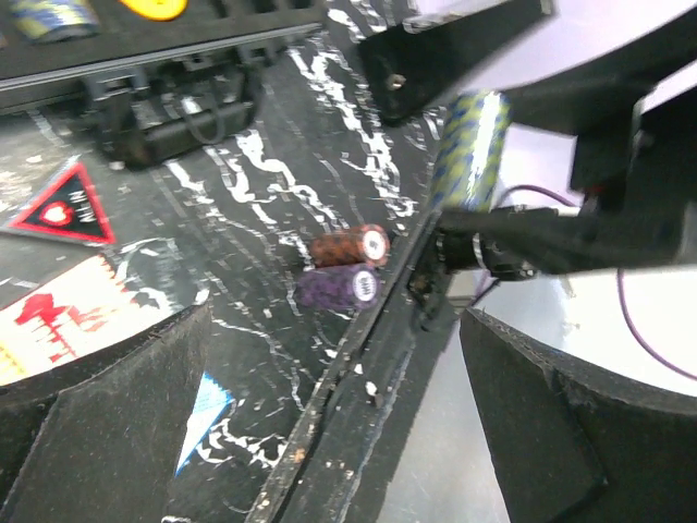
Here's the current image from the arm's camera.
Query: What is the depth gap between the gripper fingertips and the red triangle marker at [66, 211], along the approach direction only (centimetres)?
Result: 11.6 centimetres
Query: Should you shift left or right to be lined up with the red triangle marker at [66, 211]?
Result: Left
